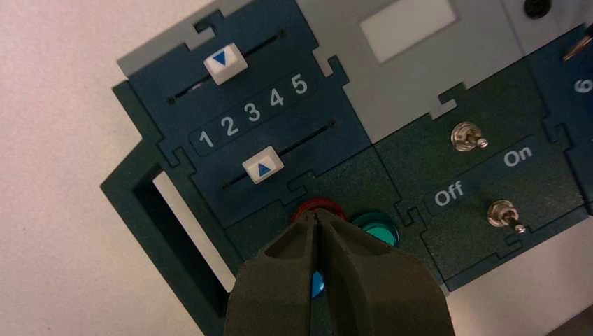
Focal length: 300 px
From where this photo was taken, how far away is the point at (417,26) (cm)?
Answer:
approximately 16.3 cm
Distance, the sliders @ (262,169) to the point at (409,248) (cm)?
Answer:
approximately 10.1 cm
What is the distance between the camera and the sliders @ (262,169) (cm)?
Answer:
approximately 15.6 cm
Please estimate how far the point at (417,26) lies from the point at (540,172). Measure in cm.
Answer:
approximately 11.4 cm
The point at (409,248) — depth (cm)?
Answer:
approximately 18.2 cm
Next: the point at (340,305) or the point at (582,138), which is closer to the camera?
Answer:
the point at (340,305)
